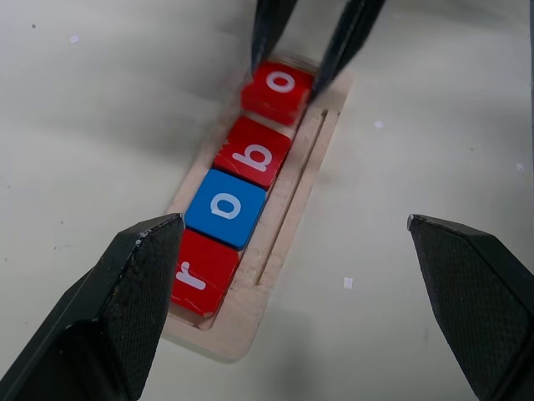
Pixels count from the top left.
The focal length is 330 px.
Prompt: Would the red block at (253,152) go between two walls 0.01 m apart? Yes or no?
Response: No

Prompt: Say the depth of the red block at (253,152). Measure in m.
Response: 0.166 m

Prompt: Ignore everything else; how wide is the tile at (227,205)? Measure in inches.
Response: 1.2 in

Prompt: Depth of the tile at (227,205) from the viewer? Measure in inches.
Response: 6.1 in

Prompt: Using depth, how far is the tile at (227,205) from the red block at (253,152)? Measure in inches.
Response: 1.2 in

